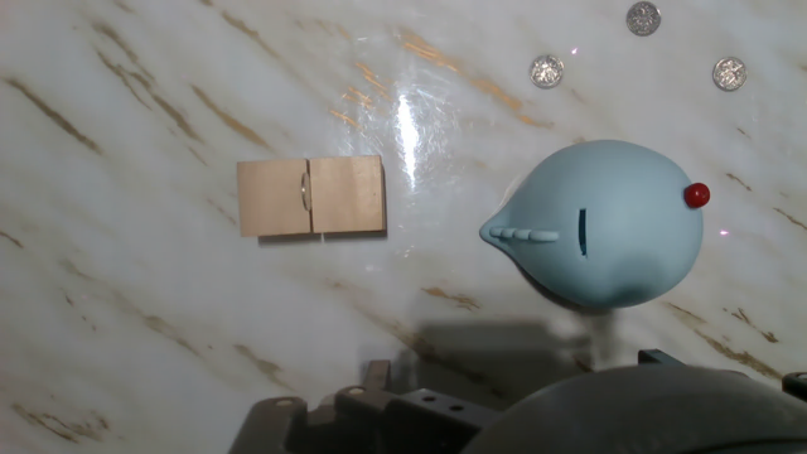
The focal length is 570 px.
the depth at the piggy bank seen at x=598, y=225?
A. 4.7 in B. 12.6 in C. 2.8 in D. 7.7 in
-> B
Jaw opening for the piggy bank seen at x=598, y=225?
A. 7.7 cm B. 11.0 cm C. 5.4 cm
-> B
